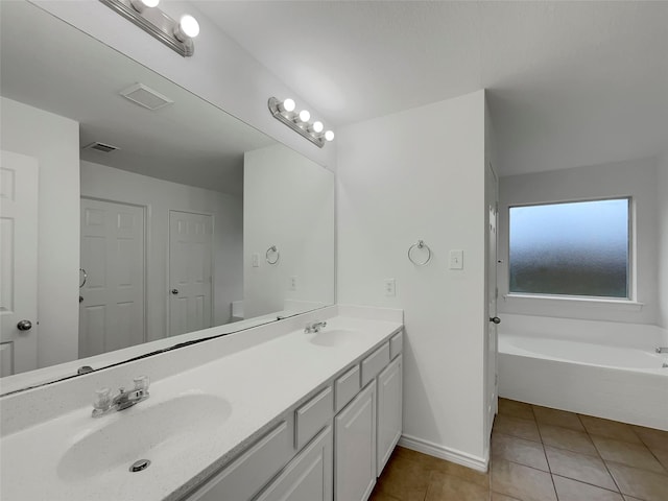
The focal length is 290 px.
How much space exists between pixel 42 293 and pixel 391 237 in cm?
175

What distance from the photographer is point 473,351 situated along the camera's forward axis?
1.75 meters

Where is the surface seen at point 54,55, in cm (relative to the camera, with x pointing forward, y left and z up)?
(86, 84, 59)

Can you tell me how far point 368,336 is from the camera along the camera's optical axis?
1.70 meters

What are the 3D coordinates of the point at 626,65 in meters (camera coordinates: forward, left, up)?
(1.52, -1.55, 0.98)

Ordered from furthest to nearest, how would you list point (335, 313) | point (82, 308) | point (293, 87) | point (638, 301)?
point (638, 301) → point (335, 313) → point (293, 87) → point (82, 308)

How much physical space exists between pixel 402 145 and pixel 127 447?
2.05m

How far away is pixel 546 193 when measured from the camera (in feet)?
10.9

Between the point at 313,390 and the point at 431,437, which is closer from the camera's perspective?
the point at 313,390

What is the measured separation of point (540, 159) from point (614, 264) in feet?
4.81

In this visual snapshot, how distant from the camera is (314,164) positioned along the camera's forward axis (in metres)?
2.06

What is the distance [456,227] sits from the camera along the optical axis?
181 centimetres

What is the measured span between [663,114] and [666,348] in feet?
6.74

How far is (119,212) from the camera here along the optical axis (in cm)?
102

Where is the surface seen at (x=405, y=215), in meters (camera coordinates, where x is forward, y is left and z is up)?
(1.98, -0.49, 0.24)

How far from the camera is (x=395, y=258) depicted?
201cm

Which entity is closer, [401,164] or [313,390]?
[313,390]

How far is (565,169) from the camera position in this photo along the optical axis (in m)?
3.25

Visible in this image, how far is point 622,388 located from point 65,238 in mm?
3572

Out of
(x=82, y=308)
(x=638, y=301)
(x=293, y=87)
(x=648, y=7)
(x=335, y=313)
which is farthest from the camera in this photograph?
(x=638, y=301)

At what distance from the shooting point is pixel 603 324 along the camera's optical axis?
117 inches

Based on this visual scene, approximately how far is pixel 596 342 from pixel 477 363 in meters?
2.26
